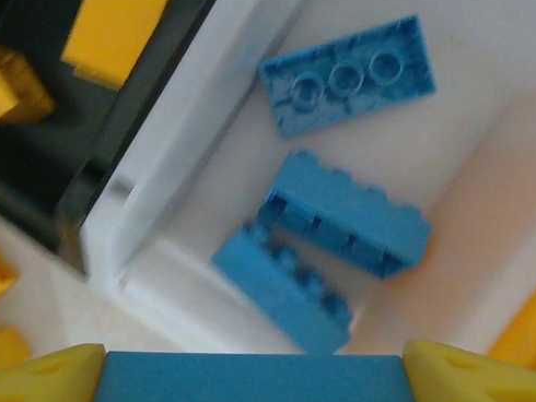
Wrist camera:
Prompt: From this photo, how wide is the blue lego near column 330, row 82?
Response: 1.2 in.

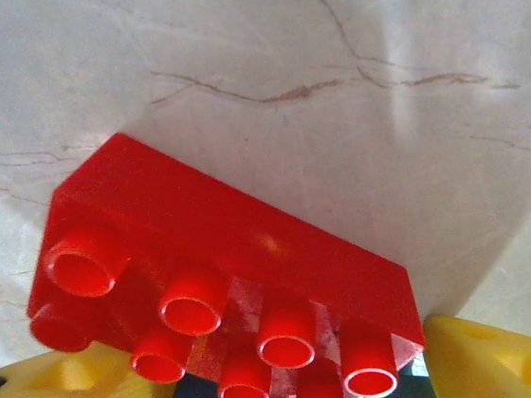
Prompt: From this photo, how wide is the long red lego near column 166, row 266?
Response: 1.4 in.

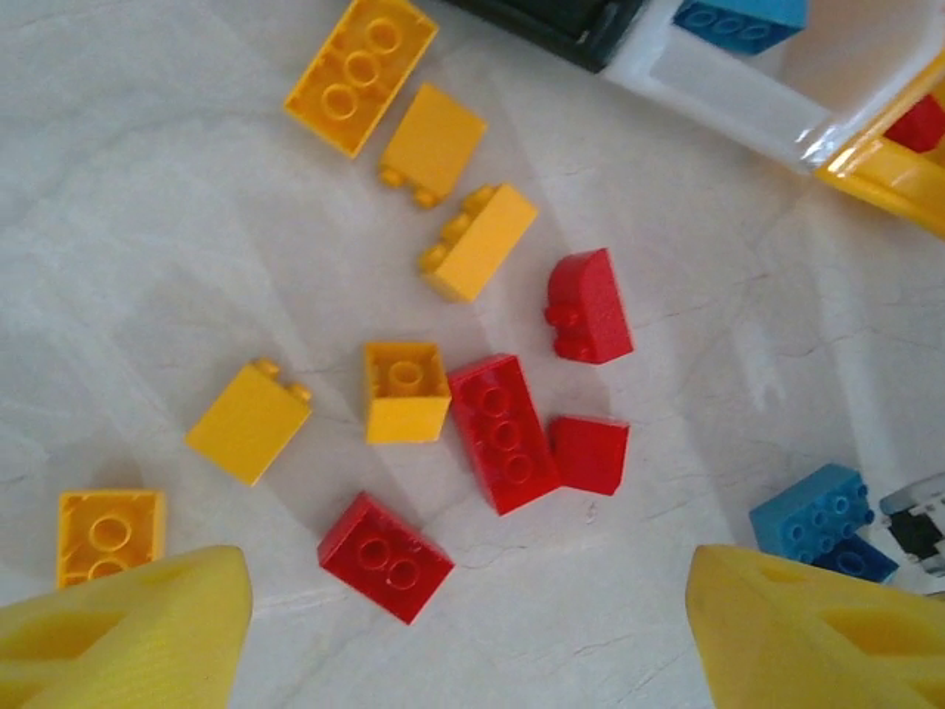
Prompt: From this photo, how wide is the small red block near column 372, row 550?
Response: 1.3 in.

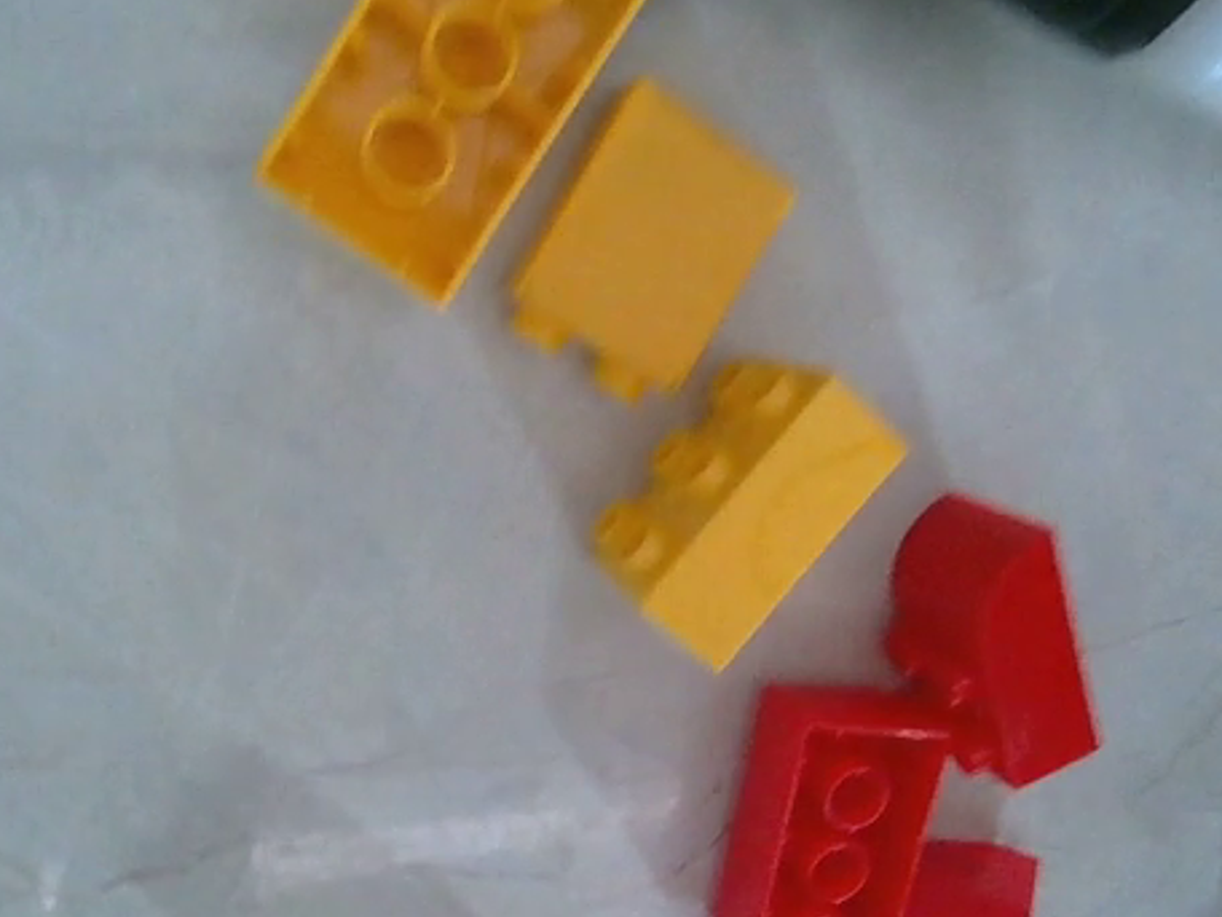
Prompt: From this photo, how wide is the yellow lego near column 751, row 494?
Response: 1.3 in.

